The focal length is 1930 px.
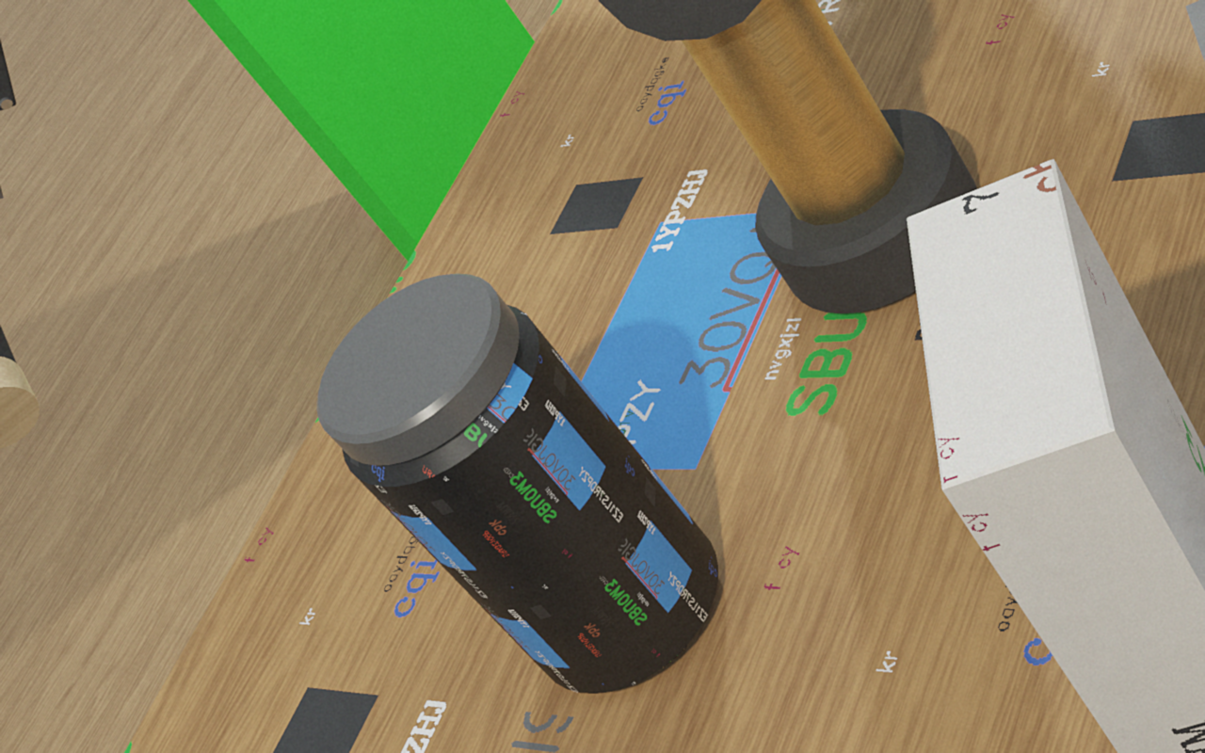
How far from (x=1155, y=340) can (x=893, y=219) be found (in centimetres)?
10.7

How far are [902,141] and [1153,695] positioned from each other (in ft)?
1.055

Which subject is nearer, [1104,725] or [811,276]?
[1104,725]

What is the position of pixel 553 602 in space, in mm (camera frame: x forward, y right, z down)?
(630, -16, 74)

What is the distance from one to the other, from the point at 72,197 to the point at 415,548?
7.351ft

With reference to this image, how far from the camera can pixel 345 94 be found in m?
1.965

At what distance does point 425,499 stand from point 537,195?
335mm

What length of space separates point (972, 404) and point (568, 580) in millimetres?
234

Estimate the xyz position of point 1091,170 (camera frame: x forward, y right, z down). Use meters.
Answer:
(0.718, 0.182, -0.077)

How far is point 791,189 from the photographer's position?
2.342ft

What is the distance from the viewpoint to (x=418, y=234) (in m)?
2.043

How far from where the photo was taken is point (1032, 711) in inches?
22.69

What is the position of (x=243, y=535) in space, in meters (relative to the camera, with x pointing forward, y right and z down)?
(2.070, -0.386, 0.171)

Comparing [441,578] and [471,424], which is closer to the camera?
[471,424]

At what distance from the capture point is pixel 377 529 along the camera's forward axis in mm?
803

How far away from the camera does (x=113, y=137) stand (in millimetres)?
2943

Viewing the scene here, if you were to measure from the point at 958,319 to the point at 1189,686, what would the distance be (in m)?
0.104

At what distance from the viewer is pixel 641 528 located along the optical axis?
636 mm

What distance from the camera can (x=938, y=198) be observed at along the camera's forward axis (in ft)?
2.319

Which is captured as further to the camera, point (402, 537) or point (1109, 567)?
point (402, 537)

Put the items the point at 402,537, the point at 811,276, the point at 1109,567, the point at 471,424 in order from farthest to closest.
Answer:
the point at 402,537 > the point at 811,276 > the point at 471,424 > the point at 1109,567

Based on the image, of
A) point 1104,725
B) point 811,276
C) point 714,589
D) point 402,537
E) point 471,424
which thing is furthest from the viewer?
point 402,537

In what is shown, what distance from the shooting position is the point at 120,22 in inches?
127.67
